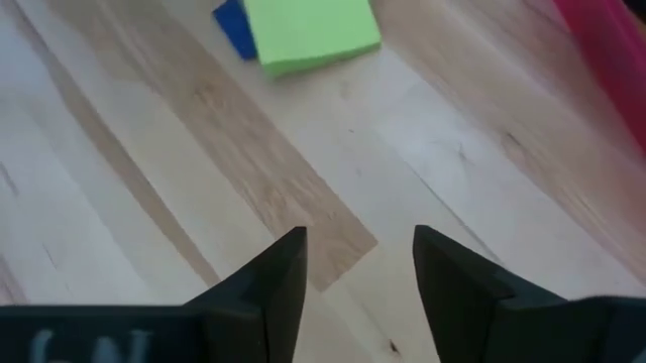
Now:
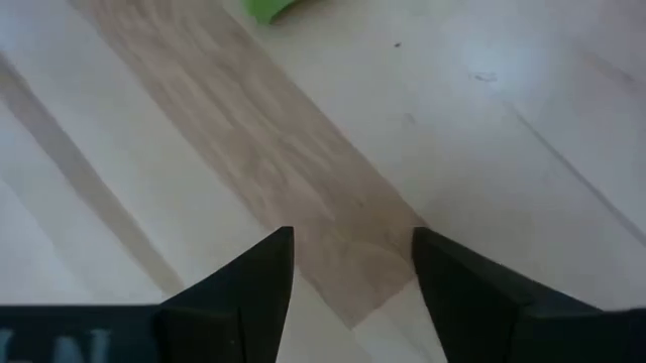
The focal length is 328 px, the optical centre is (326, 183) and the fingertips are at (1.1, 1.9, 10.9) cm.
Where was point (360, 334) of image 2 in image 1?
[327, 297]
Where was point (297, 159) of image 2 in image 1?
[294, 191]
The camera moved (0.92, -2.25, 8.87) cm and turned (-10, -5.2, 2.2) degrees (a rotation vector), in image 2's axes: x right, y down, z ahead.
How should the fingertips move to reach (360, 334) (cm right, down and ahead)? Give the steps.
Same point in image 1: (327, 297)
Lens distortion: small
With the camera's turn undone = (327, 297) rotated by (10, 5.2, -2.2) degrees = (359, 236)
Shift in y = 236 - 334 = -98 px
Pixels from centre = 236 - 183 = 53 px
Depth = (focal length * move down - pixels from centre * move ahead) / shift = (328 * (-2.25) - 53 * 8.87) / (-98) = (-738 - 470.11) / (-98) = -1208.11 / (-98) = 12.3 cm
Right of the camera = (x - centre x) * depth / focal length = (360 - 326) * 12.3 / 328 = 1.3 cm
Down from the camera = (y - centre y) * depth / focal length = (334 - 183) * 12.3 / 328 = 5.7 cm
From the fingertips = (right, down, depth) - fingertips = (1.3, 5.7, 12.3) - (1.1, 1.9, 10.9) = (0.2, 3.8, 1.4) cm
Would closing now pinch that exact spot? no
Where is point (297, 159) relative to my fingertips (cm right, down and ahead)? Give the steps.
Same point in image 1: (294, 191)
Lens distortion: small
With the camera's turn undone = (294, 191) rotated by (10, 5.2, -2.2) degrees = (323, 134)
Shift in x = 323 - 297 = 26 px
Pixels from centre = 323 - 326 = -3 px
Depth = (focal length * move right - pixels from centre * move ahead) / shift = (328 * 0.92 - (-3) * 8.87) / 26 = (301.76 - (-26.61)) / 26 = 328.37 / 26 = 12.6 cm
Right of the camera = (x - centre x) * depth / focal length = (297 - 326) * 12.6 / 328 = -1.1 cm
Down from the camera = (y - centre y) * depth / focal length = (159 - 183) * 12.6 / 328 = -0.9 cm
From the fingertips = (right, down, depth) - fingertips = (-1.1, -0.9, 12.6) - (1.1, 1.9, 10.9) = (-2.2, -2.8, 1.7) cm
Would closing now pinch that exact spot? no
